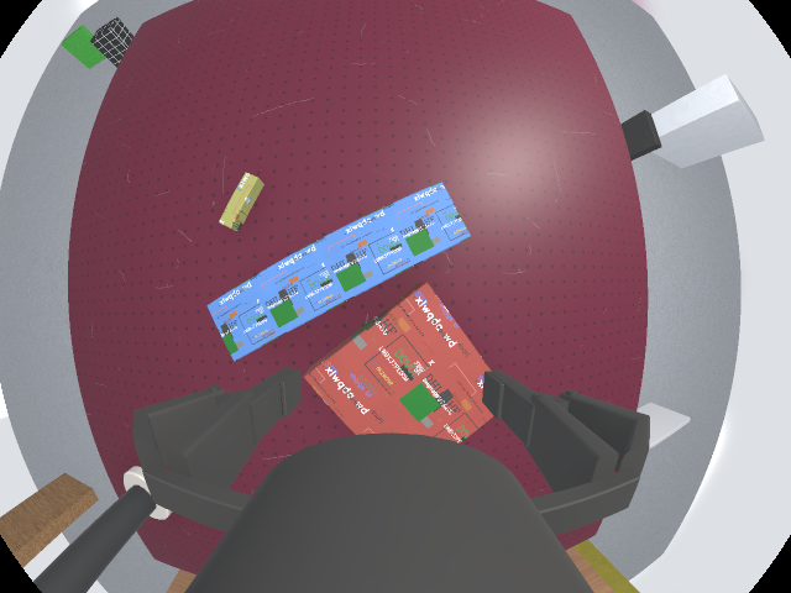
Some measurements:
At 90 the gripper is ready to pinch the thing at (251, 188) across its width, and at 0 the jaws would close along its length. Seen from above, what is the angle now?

About 64°

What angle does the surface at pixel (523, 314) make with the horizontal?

About 0°

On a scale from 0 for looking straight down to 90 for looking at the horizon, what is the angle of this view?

About 6°

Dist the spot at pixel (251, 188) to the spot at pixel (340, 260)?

About 133 millimeters

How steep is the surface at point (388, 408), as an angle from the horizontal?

About 0°

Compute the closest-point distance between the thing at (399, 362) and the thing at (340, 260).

About 17 millimeters

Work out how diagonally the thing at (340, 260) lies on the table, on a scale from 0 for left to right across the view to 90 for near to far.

About 27°

